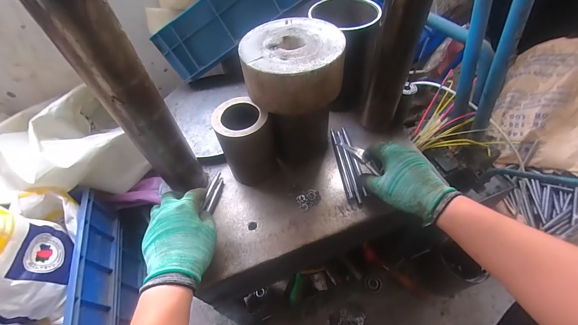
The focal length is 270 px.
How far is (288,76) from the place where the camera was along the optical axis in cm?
32.7

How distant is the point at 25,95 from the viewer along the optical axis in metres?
0.79

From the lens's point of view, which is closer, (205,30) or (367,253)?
(205,30)

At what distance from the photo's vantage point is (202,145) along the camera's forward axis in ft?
1.75

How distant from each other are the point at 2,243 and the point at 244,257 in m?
0.49

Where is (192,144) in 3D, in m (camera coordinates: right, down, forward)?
(-0.195, -0.036, 0.534)

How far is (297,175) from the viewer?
48.7 centimetres

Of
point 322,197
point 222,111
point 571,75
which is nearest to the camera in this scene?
point 222,111

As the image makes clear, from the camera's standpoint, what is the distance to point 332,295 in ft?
2.46

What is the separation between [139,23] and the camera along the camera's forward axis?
0.80 m

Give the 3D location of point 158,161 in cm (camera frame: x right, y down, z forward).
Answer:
(-19.4, -0.1, 39.4)

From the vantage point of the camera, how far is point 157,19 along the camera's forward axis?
696mm

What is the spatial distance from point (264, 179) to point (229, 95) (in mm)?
252

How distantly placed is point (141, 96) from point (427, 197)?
15.24 inches

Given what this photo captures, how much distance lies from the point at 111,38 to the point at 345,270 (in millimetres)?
745

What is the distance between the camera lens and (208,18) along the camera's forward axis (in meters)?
0.57

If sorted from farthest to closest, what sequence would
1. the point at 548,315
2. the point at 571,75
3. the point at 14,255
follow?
the point at 571,75 > the point at 14,255 > the point at 548,315

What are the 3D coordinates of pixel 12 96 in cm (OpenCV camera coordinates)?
(-81.3, -19.3, 78.1)

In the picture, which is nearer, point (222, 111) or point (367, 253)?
point (222, 111)

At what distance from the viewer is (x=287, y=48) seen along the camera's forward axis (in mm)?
361

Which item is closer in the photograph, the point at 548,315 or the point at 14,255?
the point at 548,315

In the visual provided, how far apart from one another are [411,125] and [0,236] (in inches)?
36.41

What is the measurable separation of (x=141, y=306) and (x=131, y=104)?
233 millimetres
